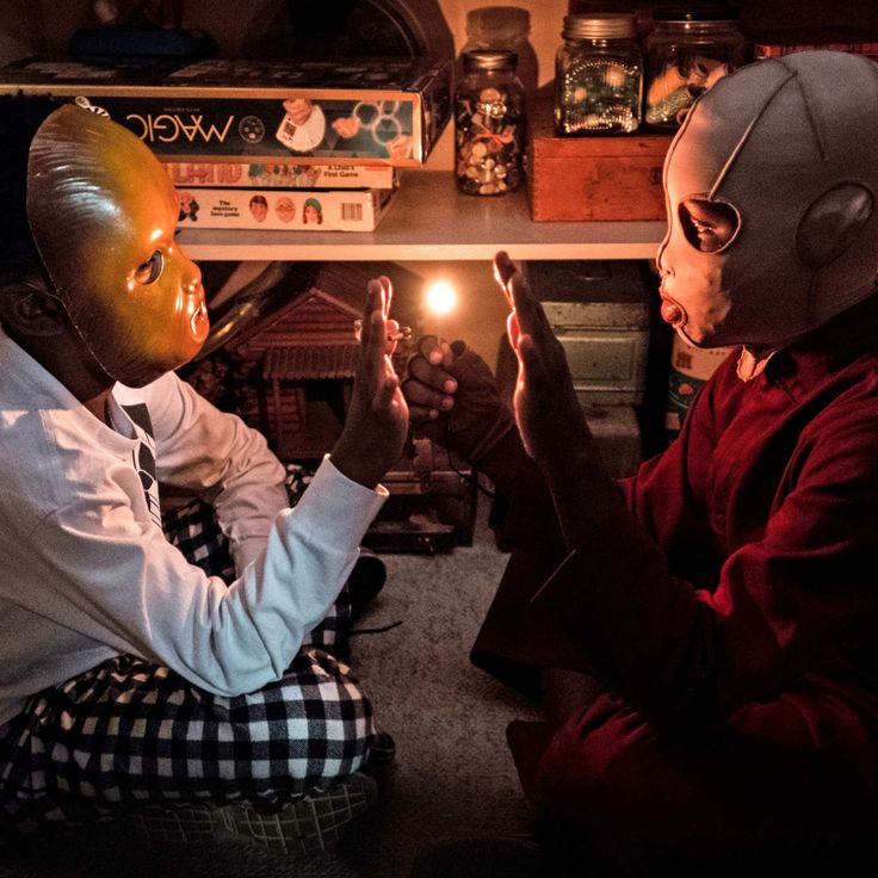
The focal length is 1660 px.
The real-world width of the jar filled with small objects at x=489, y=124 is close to 0.3 ft.
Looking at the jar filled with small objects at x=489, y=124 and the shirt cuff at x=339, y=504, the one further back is the jar filled with small objects.
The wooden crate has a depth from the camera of 6.2 ft.
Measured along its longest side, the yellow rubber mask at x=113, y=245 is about 0.8 ft.
